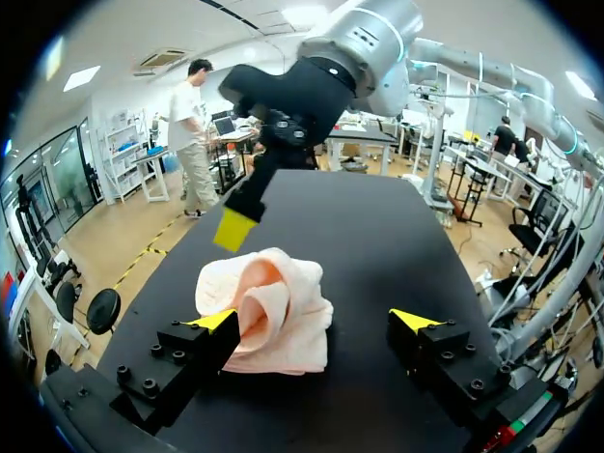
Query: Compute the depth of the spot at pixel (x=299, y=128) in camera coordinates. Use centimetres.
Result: 14.7
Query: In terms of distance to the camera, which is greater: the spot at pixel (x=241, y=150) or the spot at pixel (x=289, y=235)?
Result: spot at pixel (x=241, y=150)
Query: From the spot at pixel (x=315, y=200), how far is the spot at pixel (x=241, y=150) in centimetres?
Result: 246.9
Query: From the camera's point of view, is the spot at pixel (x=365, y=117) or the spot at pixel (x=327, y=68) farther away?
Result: spot at pixel (x=365, y=117)
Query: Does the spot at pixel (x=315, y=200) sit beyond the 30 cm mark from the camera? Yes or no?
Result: yes
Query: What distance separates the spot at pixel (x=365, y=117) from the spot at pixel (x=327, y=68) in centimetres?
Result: 385.4
